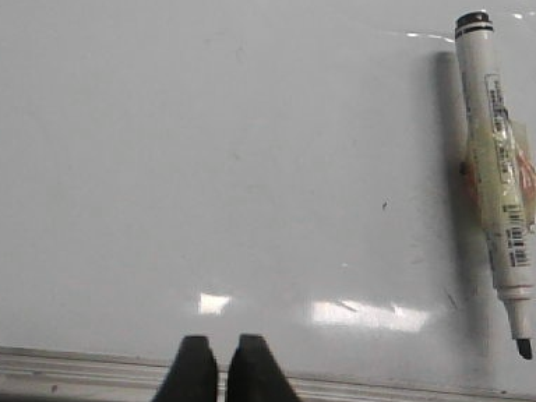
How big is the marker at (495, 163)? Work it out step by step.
Actual size: about 13.4 cm
Opposite edges: (475, 13), (522, 356)
Size in pixels = sqrt((522 - 475)^2 + (356 - 13)^2) = 346 px
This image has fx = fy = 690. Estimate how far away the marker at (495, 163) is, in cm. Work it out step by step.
Depth = focal length * actual size / size in pixels = 690 * 13.4 / 346 = 26.7 cm
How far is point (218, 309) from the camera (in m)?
0.268
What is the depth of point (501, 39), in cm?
30.0
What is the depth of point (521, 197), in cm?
26.5
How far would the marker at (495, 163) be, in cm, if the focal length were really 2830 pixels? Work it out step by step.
Depth = focal length * actual size / size in pixels = 2830 * 13.4 / 346 = 109.6 cm
